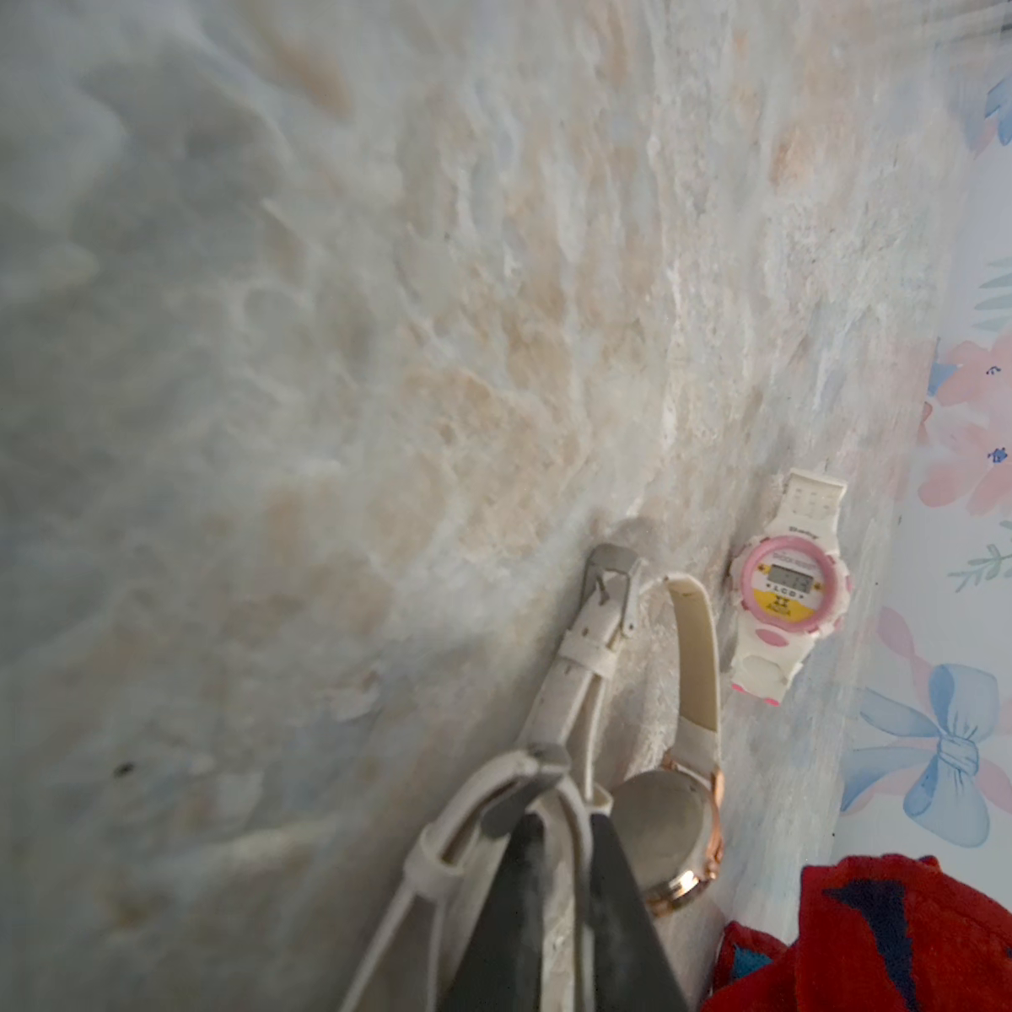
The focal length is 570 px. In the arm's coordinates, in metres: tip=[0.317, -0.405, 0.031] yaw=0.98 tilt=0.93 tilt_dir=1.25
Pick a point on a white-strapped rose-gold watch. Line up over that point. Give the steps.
White-strapped rose-gold watch: at (662, 825)
Where the gripper would land: (567, 836)
Offset right in the picture ≈ 0.030 m
Offset up in the picture ≈ -0.017 m
Picture right, in the arm's axes = (cos(yaw), sin(yaw)) = (cos(0.98), sin(0.98)) = (0.557, 0.830)
Picture up, in the arm's axes = (-sin(yaw), cos(yaw)) = (-0.830, 0.557)
Move = offset right × picture right + offset up × picture up = 0.030 × (0.557, 0.830) + (-0.017) × (-0.830, 0.557) = (0.031, 0.015) m
Target = tip + move = (0.317, -0.405) + (0.031, 0.015) = (0.348, -0.390) m
Distance to move = √(0.031² + 0.015²) = 0.034 m
Lined up before the move (within 0.02 m)? 0.034 ≥ 0.02, so no
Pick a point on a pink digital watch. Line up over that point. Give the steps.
Pink digital watch: at (790, 582)
Where the gripper would land: (567, 836)
Offset right in the picture ≈ 0.097 m
Offset up in the picture ≈ 0.015 m
Picture right, in the arm's axes = (cos(yaw), sin(yaw)) = (cos(0.98), sin(0.98)) = (0.557, 0.830)
Picture up, in the arm's axes = (-sin(yaw), cos(yaw)) = (-0.830, 0.557)
Move = offset right × picture right + offset up × picture up = 0.097 × (0.557, 0.830) + 0.015 × (-0.830, 0.557) = (0.042, 0.089) m
Target = tip + move = (0.317, -0.405) + (0.042, 0.089) = (0.359, -0.316) m
Distance to move = √(0.042² + 0.089²) = 0.098 m
Lined up before the move (within 0.02 m)? 0.098 ≥ 0.02, so no
